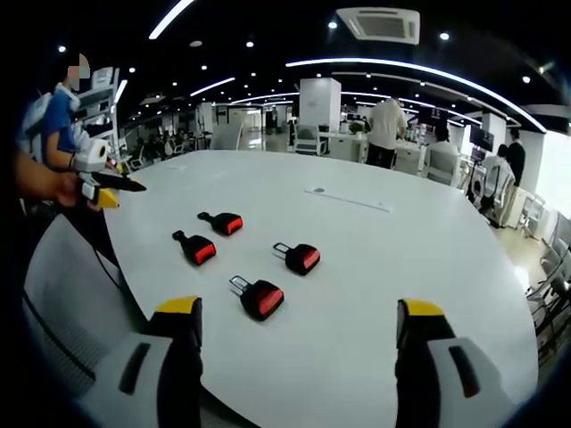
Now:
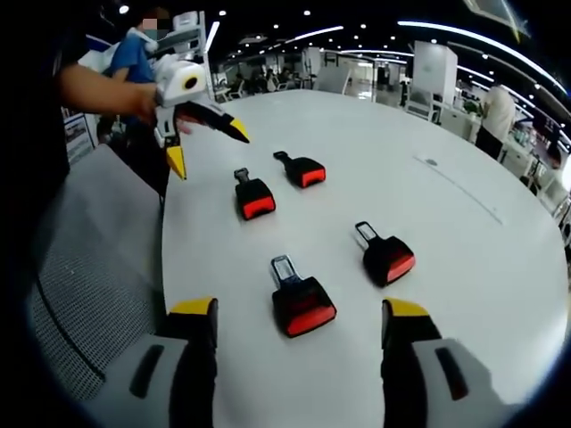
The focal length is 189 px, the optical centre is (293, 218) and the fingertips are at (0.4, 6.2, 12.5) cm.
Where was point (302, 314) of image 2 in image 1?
[263, 298]
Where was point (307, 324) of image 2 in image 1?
[269, 303]
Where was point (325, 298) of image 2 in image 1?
[273, 287]
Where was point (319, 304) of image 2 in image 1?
[272, 290]
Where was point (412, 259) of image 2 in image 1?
[317, 252]
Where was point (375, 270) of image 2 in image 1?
[295, 266]
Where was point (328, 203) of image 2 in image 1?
[250, 240]
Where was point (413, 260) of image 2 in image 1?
[318, 253]
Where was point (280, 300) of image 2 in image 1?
[246, 298]
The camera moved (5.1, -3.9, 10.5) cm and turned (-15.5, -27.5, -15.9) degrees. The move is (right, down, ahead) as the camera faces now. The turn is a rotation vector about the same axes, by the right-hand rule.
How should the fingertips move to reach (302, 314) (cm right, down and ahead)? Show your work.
In image 1: (263, 298)
Lens distortion: small
With the camera's turn undone = (263, 298) rotated by (15.5, 27.5, 15.9) degrees = (341, 245)
Shift in y = 245 - 314 = -69 px
Pixels from centre = 245 - 218 = 27 px
Depth = (focal length * move down - pixels from centre * move ahead) / shift = (189 * (-3.9) - 27 * 10.5) / (-69) = (-737.1 - 283.5) / (-69) = -1020.6 / (-69) = 14.8 cm
Right of the camera ≈ 0.7 cm
Down from the camera ≈ 8.3 cm
Offset = (right, down, depth) - fingertips = (0.7, 8.3, 14.8) - (0.4, 6.2, 12.5) = (0.3, 2.1, 2.3) cm
Between the fingers? no
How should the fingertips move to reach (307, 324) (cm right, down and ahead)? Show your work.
In image 1: (269, 303)
Lens distortion: significant, but it mostly cancels in the depth
With the camera's turn undone = (269, 303) rotated by (15.5, 27.5, 15.9) degrees = (345, 252)
Shift in y = 252 - 324 = -72 px
Pixels from centre = 252 - 218 = 34 px
Depth = (focal length * move down - pixels from centre * move ahead) / shift = (189 * (-3.9) - 34 * 10.5) / (-72) = (-737.1 - 357) / (-72) = -1094.1 / (-72) = 15.2 cm
Right of the camera ≈ 1.2 cm
Down from the camera ≈ 9.7 cm
Offset = (right, down, depth) - fingertips = (1.2, 9.7, 15.2) - (0.4, 6.2, 12.5) = (0.8, 3.5, 2.7) cm
Between the fingers? no
